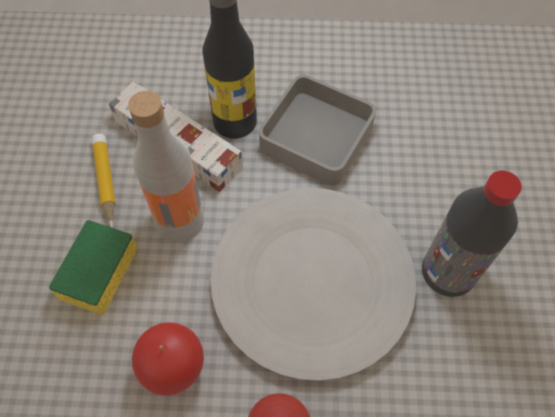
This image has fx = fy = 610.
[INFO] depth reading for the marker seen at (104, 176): 76.6 cm
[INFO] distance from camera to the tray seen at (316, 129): 81.9 cm
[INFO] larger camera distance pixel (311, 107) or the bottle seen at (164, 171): Pixel (311, 107)
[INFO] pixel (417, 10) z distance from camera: 215.2 cm
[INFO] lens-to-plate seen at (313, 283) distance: 71.2 cm
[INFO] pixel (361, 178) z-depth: 78.6 cm
